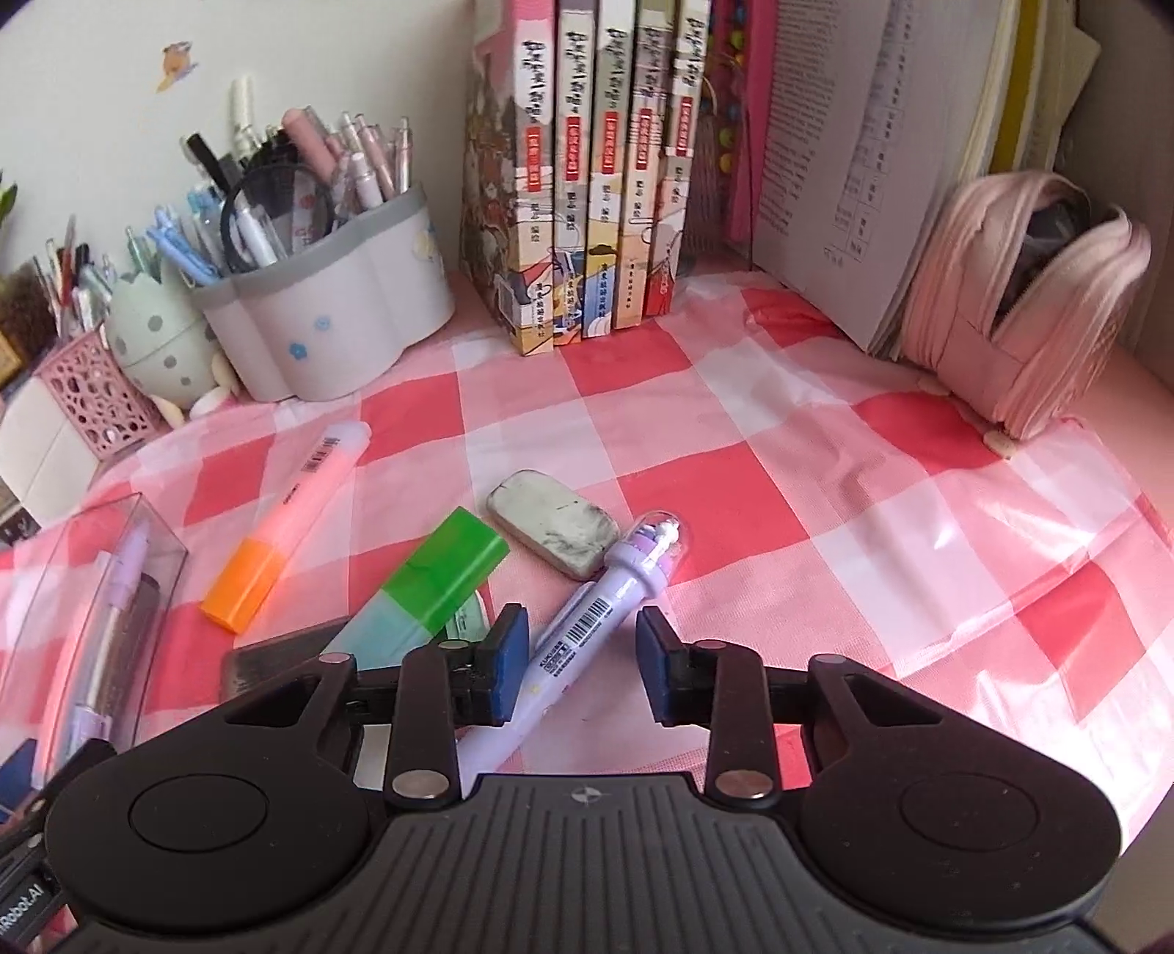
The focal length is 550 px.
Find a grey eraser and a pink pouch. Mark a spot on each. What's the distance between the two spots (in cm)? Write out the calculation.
Grey eraser: at (555, 522), depth ≈ 18.8 cm
Pink pouch: at (1028, 331), depth ≈ 15.1 cm
Difference in the image plane ≈ 19.2 cm
Depth difference = 18.8 - 15.1 = 3.7 cm
Straight-line distance = √(difference in the image plane² + depth difference²) = √(19.2² + 3.7²) = 19.6 cm
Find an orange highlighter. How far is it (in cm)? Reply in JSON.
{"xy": [283, 529], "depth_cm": 20.3}
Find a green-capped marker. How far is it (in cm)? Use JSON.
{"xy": [434, 588], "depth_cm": 16.3}
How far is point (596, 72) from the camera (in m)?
0.186
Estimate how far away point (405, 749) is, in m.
0.066
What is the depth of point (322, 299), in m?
0.236
